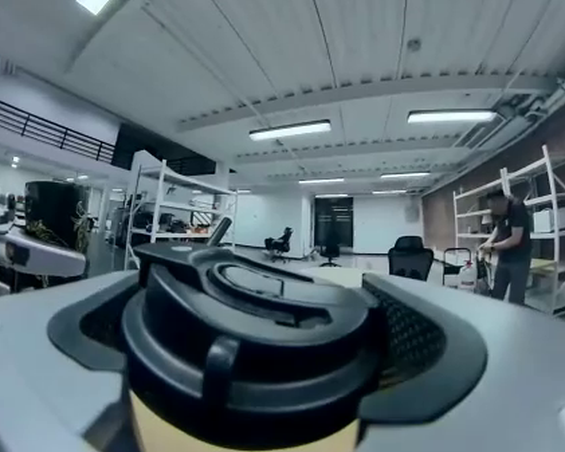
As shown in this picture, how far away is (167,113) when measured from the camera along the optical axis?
234.7cm

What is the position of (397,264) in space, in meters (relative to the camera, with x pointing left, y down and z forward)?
(-1.126, 0.410, 1.927)

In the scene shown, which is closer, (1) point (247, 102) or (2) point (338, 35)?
(2) point (338, 35)

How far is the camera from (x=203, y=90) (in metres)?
1.915

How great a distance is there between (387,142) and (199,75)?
320.2 cm

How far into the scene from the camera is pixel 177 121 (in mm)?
2596

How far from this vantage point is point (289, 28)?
115.2cm

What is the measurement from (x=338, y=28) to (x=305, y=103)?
3.050 feet

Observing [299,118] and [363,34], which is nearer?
[363,34]

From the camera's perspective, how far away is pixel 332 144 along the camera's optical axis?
3.469 metres

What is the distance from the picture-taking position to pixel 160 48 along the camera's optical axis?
3.945ft

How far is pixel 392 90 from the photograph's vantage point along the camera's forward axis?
5.557 feet

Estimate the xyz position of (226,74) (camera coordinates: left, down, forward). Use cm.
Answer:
(56.6, -157.3, 167.5)

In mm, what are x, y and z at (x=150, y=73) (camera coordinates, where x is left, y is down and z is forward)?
(1416, -1611, 1496)

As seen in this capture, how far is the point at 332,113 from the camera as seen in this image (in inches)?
96.65

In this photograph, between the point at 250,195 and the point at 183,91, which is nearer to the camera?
the point at 183,91

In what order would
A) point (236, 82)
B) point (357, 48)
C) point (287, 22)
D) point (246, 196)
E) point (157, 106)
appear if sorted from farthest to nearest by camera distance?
point (246, 196), point (157, 106), point (236, 82), point (357, 48), point (287, 22)

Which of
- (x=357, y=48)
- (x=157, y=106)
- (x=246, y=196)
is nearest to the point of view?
(x=357, y=48)

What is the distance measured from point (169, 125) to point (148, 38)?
1.635m

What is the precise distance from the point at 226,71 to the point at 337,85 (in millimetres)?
1235

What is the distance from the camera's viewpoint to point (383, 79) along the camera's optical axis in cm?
171.4

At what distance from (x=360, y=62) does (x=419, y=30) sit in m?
0.623

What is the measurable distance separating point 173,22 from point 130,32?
45.4cm
